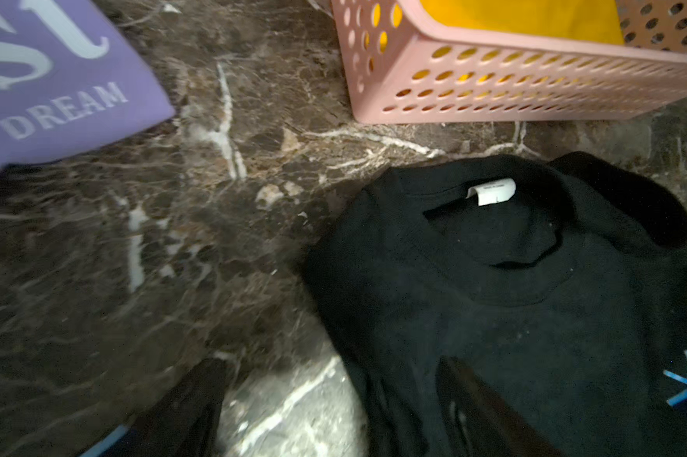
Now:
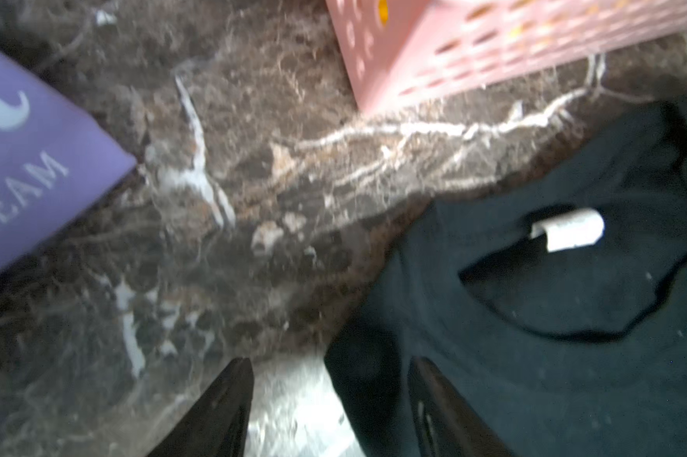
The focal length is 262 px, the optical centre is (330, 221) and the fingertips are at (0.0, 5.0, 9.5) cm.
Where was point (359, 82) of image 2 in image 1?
[358, 95]
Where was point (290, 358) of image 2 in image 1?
[273, 300]
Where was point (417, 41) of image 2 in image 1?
[402, 62]
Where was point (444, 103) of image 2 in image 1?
[415, 129]
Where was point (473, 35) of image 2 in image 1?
[437, 71]
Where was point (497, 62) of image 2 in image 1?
[451, 102]
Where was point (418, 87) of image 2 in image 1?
[397, 107]
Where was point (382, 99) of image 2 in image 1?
[371, 108]
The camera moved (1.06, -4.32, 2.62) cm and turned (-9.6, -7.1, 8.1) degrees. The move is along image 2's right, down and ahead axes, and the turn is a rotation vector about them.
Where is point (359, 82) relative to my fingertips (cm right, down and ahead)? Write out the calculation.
Same point in image 1: (358, 95)
Lens distortion: small
Corrected for the turn = (358, 95) rotated by (9.6, 7.1, -8.1) degrees = (372, 27)
Shift in y = 27 - 82 = -55 px
Pixels from centre = 27 - 221 = -194 px
Depth = (focal length × move down - pixels from centre × move ahead) / shift = (262 × (-4.32) - (-194) × 2.62) / (-55) = (-1131.84 - (-508.28)) / (-55) = -623.56 / (-55) = 11.3 cm
Right of the camera ≈ 1.3 cm
Down from the camera ≈ -5.6 cm
Offset = (right, down, depth) - fingertips = (1.3, -5.6, 11.3) - (0.0, 5.0, 9.5) = (1.3, -10.6, 1.8) cm
Is that point where the fingertips would close? no
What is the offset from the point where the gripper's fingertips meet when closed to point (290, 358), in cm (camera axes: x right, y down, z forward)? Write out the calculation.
Same point in image 1: (273, 300)
Lens distortion: small
Corrected for the turn = (273, 300) rotated by (9.6, 7.1, -8.1) degrees = (316, 258)
Shift in y = 258 - 358 = -100 px
Pixels from centre = 258 - 221 = 37 px
Depth = (focal length × move down - pixels from centre × move ahead) / shift = (262 × (-4.32) - 37 × 2.62) / (-100) = (-1131.84 - 96.94) / (-100) = -1228.78 / (-100) = 12.3 cm
Right of the camera ≈ -1.8 cm
Down from the camera ≈ 6.0 cm
Offset = (right, down, depth) - fingertips = (-1.8, 6.0, 12.3) - (0.0, 5.0, 9.5) = (-1.8, 1.0, 2.8) cm
Is that point where the fingertips would close? no
